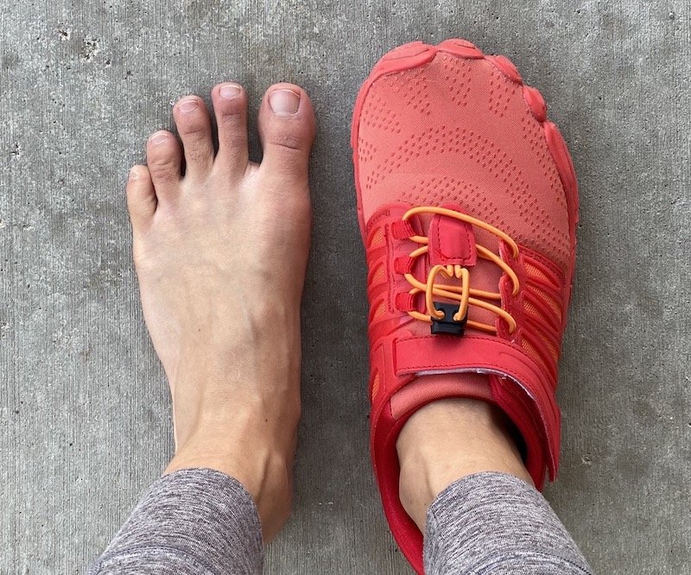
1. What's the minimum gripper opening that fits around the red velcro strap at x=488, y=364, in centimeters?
1.6
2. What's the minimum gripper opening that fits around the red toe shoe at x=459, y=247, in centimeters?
9.8
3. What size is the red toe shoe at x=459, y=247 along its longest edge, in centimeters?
25.7
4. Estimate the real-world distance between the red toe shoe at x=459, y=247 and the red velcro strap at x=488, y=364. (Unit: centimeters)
5.8
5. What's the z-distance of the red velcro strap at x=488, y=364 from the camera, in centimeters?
42.1
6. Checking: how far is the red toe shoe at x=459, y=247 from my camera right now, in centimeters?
44.0
